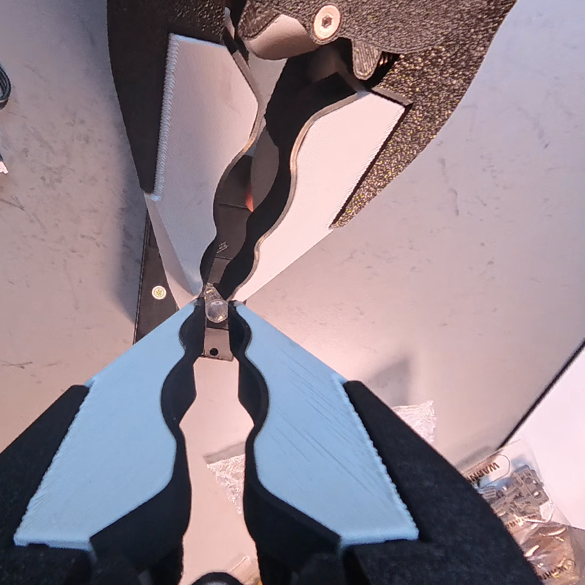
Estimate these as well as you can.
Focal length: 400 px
Taking depth into account, the surface at column 304, row 127 and the surface at column 300, row 531 are 10.1 cm apart.
Taking depth into account, the surface at column 584, row 42 and the surface at column 552, row 510 are 30.1 cm apart.
Taking depth into account, the surface at column 146, row 376 and the surface at column 191, row 148 are 6.5 cm apart.
The range from the camera to the surface at column 300, row 531 is 6.3 cm.
From the viewpoint of this photo, the surface at column 584, row 42 is 23.8 cm away.
Relative to the camera, the surface at column 552, row 510 sits at a depth of 32.5 cm.
The z-distance from the camera to the surface at column 304, row 127 is 12.1 cm.
